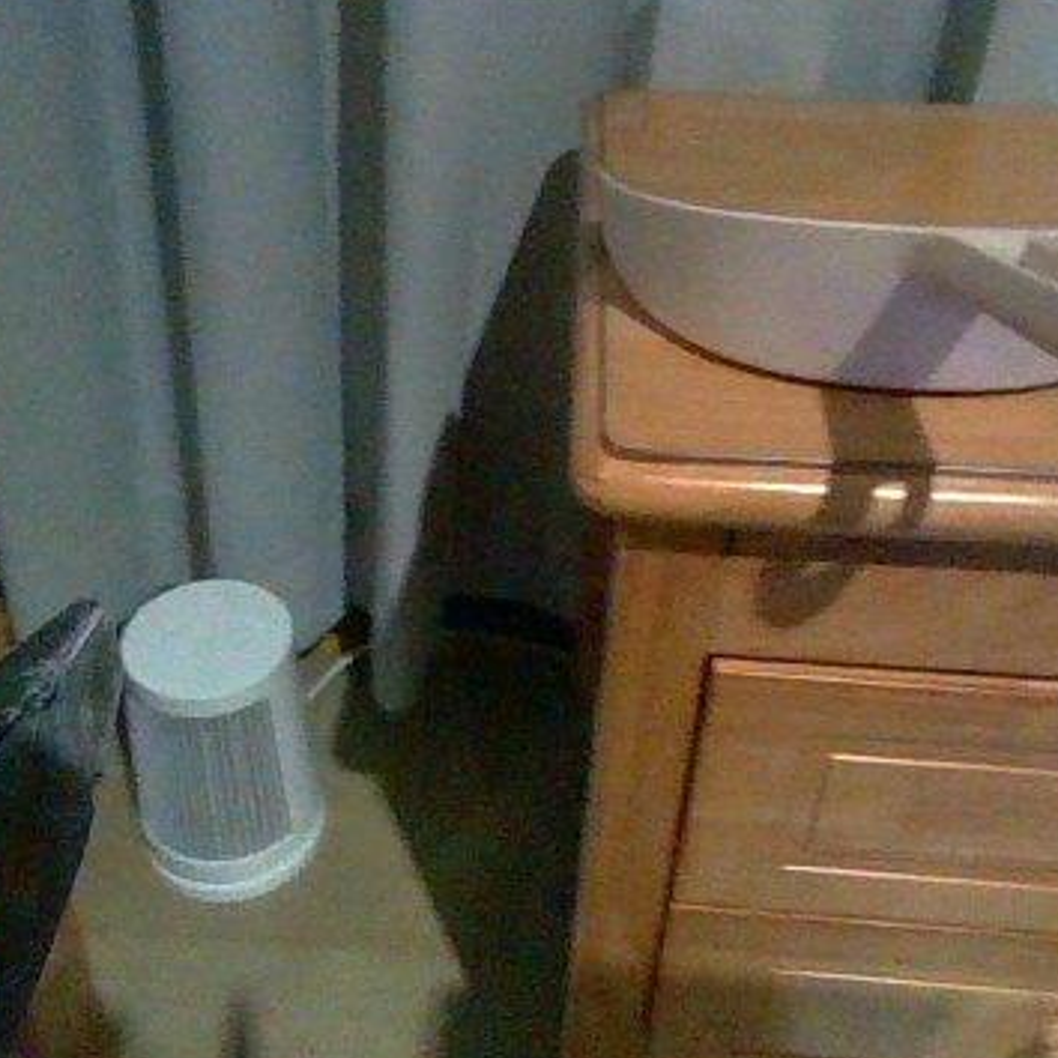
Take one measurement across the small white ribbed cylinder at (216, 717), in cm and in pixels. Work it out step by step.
True span ≈ 22.3 cm
Endpoints: (189, 581), (252, 894)
Span in the image = √((252 - 189)² + (894 - 581)²) = 319 px
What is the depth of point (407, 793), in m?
0.915
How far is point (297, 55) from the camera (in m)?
0.726
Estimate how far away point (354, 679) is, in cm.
102.0
